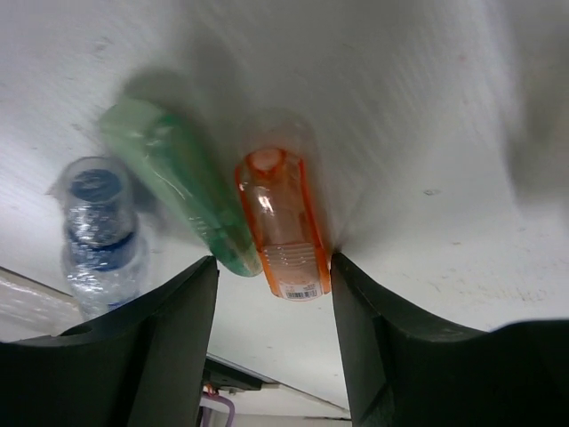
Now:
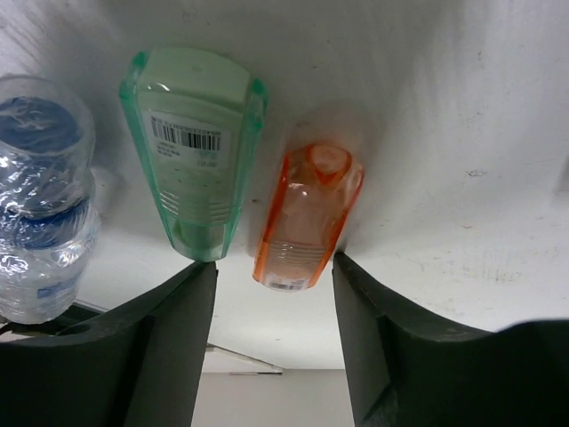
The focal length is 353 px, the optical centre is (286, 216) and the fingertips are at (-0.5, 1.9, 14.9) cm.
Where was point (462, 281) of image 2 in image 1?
[488, 302]
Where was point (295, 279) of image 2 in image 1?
[305, 284]
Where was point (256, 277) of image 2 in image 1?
[274, 291]
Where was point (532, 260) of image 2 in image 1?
[546, 274]
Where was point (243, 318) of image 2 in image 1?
[293, 348]
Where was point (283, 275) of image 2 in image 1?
[291, 282]
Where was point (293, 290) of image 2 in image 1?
[311, 297]
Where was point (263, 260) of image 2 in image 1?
[269, 271]
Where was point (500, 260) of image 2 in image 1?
[511, 276]
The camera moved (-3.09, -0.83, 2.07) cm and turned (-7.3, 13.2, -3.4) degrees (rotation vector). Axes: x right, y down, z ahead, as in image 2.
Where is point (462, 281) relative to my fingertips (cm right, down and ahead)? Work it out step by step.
In image 1: (488, 302)
Lens distortion: small
With the camera's turn undone = (488, 302) rotated by (7.3, -13.2, 3.4) degrees = (385, 258)
Disparity in x = 385 - 462 = -77 px
Pixels from centre = 385 - 286 = 99 px
Depth = (focal length * move right - pixels from centre * move ahead) / disparity = (353 * (-3.09) - 99 * 2.07) / (-77) = (-1090.77 - 204.93) / (-77) = -1295.7 / (-77) = 16.8 cm
Right of the camera = (x - centre x) * depth / focal length = (462 - 286) * 16.8 / 353 = 8.4 cm
Down from the camera = (y - centre y) * depth / focal length = (281 - 216) * 16.8 / 353 = 3.1 cm
From the fingertips = (right, down, depth) - fingertips = (8.4, 3.1, 16.8) - (-0.5, 1.9, 14.9) = (8.9, 1.2, 1.9) cm
Between the fingers? no
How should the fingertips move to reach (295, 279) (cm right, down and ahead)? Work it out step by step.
In image 1: (305, 284)
Lens distortion: small
With the camera's turn undone = (305, 284) rotated by (7.3, -13.2, 3.4) degrees = (221, 237)
Disparity in x = 221 - 295 = -74 px
Pixels from centre = 221 - 286 = -65 px
Depth = (focal length * move right - pixels from centre * move ahead) / disparity = (353 * (-3.09) - (-65) * 2.07) / (-74) = (-1090.77 - (-134.55)) / (-74) = -956.22 / (-74) = 12.9 cm
Right of the camera = (x - centre x) * depth / focal length = (295 - 286) * 12.9 / 353 = 0.3 cm
Down from the camera = (y - centre y) * depth / focal length = (279 - 216) * 12.9 / 353 = 2.3 cm
From the fingertips = (right, down, depth) - fingertips = (0.3, 2.3, 12.9) - (-0.5, 1.9, 14.9) = (0.8, 0.4, -2.0) cm
Between the fingers? maybe
